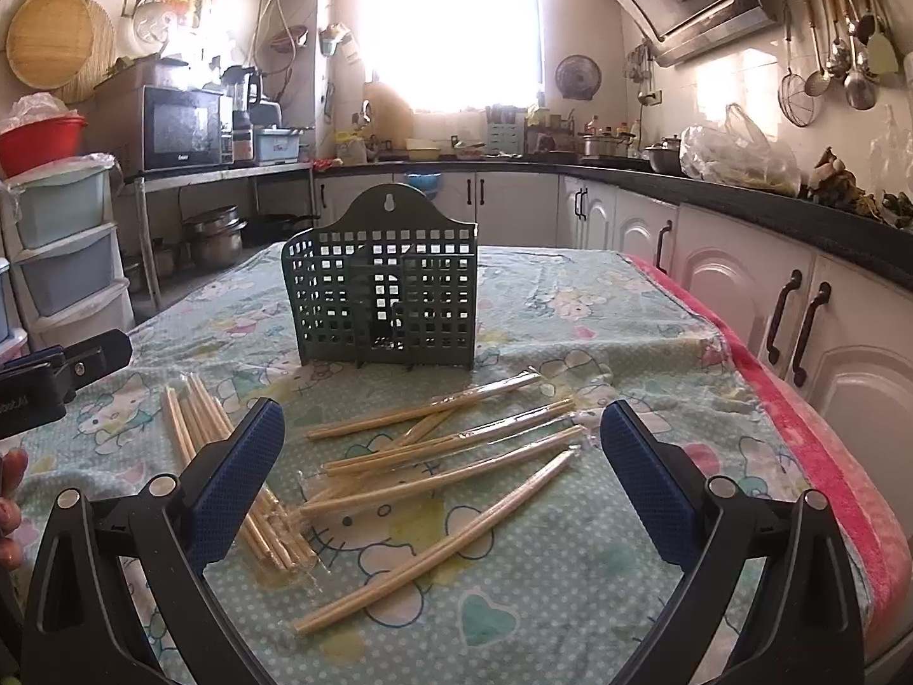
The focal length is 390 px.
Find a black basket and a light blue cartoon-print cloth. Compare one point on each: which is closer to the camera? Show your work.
Black basket: at (384, 283), depth ≈ 33.9 cm
Light blue cartoon-print cloth: at (540, 611), depth ≈ 13.2 cm
Compare the depths: 13.2 < 33.9
Answer: light blue cartoon-print cloth
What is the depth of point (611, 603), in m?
0.13
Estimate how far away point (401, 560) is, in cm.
16.6
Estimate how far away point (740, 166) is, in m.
0.51
